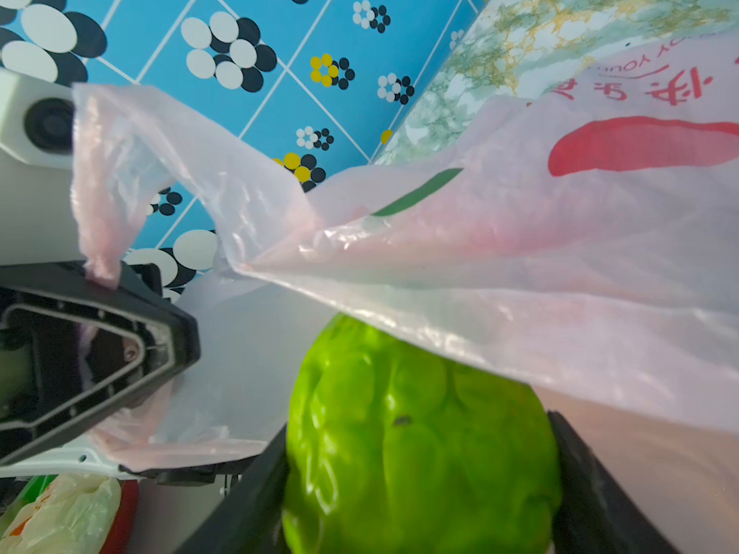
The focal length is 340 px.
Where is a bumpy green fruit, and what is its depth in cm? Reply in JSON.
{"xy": [422, 446], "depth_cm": 6.8}
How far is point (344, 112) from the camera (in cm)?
60.5
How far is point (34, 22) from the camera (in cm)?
40.3
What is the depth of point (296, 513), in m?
0.070
